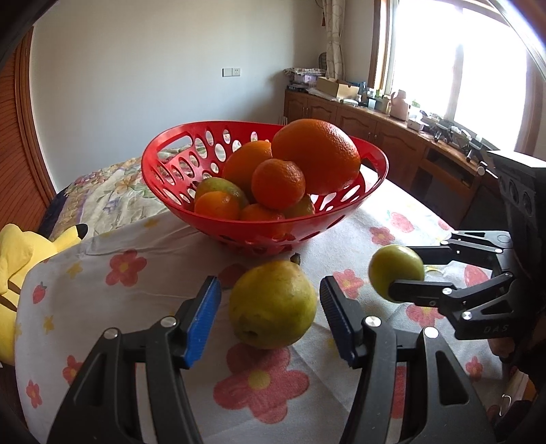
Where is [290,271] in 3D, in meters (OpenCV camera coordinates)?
(0.012, 0.030, 0.137)

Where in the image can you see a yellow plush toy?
(20, 252)

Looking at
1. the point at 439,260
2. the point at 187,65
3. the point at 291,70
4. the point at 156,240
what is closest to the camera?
the point at 439,260

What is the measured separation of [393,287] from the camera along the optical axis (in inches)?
5.25

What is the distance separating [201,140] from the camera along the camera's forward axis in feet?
0.847

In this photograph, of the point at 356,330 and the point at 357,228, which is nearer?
the point at 356,330

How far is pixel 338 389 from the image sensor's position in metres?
0.116

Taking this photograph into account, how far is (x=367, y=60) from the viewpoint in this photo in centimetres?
126.3

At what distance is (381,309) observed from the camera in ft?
0.553

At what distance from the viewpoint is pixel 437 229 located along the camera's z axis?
0.262 meters

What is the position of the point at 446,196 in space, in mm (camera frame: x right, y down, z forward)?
(1268, -216, 1113)

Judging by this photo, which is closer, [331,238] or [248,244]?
[248,244]

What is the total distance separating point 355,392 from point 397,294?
8.4cm

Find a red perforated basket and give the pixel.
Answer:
(160, 160)

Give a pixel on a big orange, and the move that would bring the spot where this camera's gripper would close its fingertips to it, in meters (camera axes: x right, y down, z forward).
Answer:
(317, 157), offset (0.041, -0.096, 0.046)

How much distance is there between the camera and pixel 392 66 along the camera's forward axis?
47.34 inches

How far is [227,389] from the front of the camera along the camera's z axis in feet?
0.380

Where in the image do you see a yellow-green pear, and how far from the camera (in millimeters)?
(273, 303), 117 millimeters

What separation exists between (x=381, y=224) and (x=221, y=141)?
0.822 feet

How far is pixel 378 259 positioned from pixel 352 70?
6.807ft

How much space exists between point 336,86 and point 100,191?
1724 mm

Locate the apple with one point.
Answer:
(392, 273)
